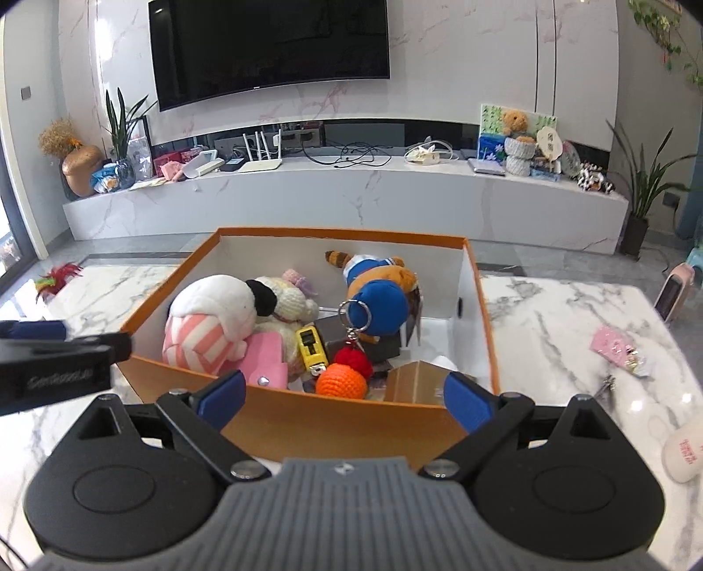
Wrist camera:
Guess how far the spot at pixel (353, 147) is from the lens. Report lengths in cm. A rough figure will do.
154 centimetres

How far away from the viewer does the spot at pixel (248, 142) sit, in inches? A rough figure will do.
60 inches

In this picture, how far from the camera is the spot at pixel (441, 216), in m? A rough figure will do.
1.38 metres

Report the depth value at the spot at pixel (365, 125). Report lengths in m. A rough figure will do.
1.47 metres

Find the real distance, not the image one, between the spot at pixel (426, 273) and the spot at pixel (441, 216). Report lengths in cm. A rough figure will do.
111 centimetres

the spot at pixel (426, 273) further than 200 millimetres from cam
yes

